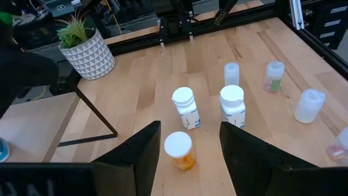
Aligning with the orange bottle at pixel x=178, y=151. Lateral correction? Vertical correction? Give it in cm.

The move is 0.6 centimeters to the left and 11.6 centimeters down.

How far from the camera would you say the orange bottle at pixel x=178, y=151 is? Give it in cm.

Around 27.8 centimeters.

